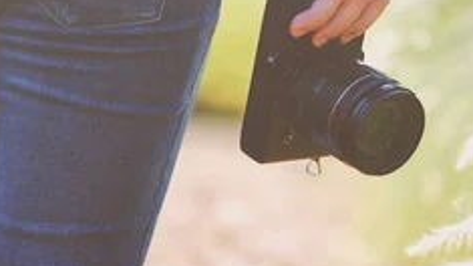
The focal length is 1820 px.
Identify the one closer to the camera: the spot at (75, 107) or the spot at (272, 107). Answer in JSON. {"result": "spot at (75, 107)"}
The black camera at (325, 97) is how far from the camera (mm)? Answer in JSON. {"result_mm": 1207}
Less than 3000 millimetres between the lens and the spot at (292, 97)? Answer in JSON. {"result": true}
In this picture, how far from the camera is the camera lens at (359, 115) (mm)? Answer in JSON. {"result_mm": 1187}
What's the distance from my viewpoint to the spot at (139, 224) (mm)? Answer in JSON. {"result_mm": 1106}
